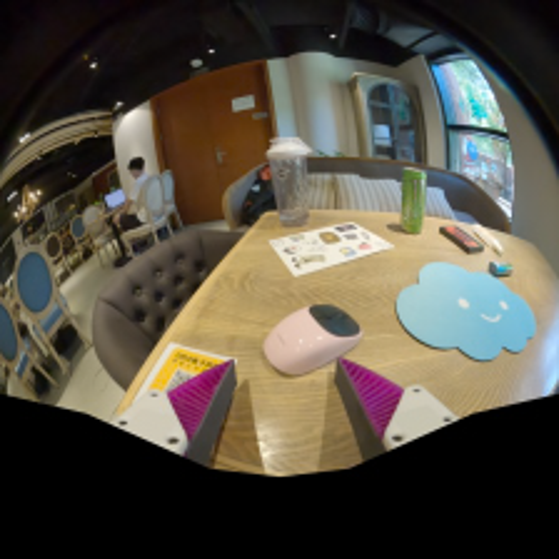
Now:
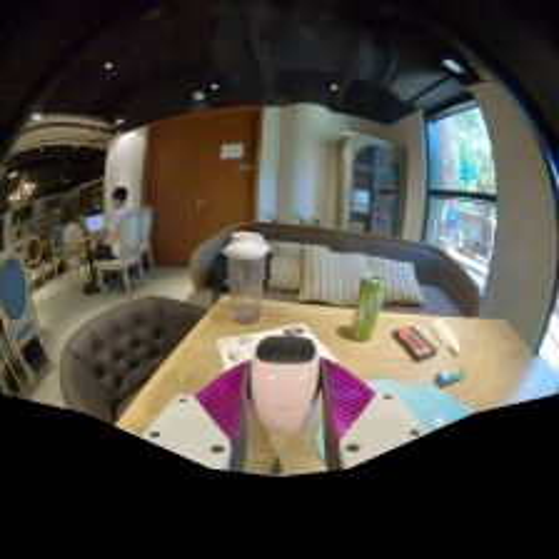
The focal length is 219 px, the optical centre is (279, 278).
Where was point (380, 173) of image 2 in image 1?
[396, 109]
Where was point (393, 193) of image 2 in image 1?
[412, 128]
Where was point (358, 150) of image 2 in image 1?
[370, 88]
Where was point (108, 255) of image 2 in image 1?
[135, 224]
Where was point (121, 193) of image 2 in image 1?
[137, 163]
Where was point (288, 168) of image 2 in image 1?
[303, 110]
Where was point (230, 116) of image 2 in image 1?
[234, 73]
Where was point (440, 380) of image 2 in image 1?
[494, 269]
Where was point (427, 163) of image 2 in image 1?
[440, 100]
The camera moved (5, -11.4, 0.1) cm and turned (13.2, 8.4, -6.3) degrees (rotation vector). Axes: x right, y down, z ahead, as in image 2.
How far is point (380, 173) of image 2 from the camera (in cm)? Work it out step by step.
In image 1: (396, 109)
Lens distortion: too large to triangulate
Depth by eye ≈ 230.1 cm
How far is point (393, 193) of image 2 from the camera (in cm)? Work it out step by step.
In image 1: (412, 128)
Lens distortion: too large to triangulate
Depth by eye ≈ 241.0 cm
